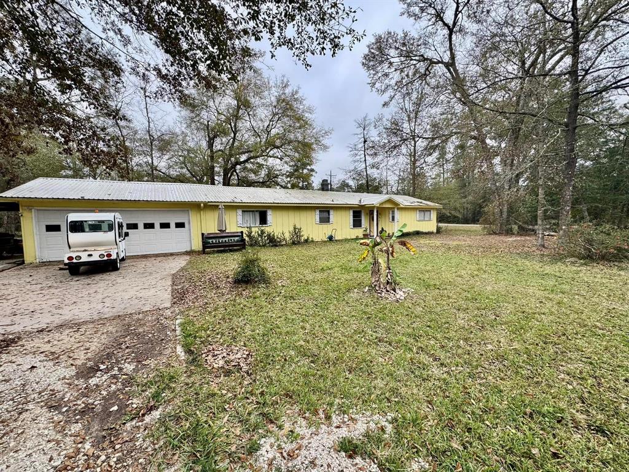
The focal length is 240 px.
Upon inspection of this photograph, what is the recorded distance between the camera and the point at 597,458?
1729mm

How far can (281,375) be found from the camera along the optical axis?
265 cm

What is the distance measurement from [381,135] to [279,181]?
1219 centimetres

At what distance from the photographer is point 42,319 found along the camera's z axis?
409cm

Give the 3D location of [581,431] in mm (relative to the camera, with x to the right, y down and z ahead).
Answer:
(2170, 1591, 1928)

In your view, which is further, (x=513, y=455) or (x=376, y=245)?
(x=376, y=245)

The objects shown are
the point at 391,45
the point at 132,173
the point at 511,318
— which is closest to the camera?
the point at 511,318

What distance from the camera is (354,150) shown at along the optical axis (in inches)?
1002

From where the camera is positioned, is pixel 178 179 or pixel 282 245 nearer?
pixel 282 245

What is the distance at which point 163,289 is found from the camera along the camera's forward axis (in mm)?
5676

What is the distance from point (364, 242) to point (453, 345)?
2308mm

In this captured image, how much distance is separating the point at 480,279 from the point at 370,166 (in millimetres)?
12025

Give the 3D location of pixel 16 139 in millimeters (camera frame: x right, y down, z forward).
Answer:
(-4771, -1538, 3793)

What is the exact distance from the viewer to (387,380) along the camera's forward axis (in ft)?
8.41

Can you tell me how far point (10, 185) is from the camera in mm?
16281

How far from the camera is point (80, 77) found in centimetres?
385

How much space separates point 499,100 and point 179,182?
23.1 meters

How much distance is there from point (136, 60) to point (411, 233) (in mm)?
17882

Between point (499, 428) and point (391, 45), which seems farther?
point (391, 45)

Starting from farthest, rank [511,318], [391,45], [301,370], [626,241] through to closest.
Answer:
[391,45] > [626,241] > [511,318] > [301,370]

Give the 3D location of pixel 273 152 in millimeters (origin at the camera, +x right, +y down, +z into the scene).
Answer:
(-3790, -7608, 21672)

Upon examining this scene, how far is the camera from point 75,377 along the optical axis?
2611 millimetres

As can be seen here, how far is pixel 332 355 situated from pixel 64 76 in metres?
5.82
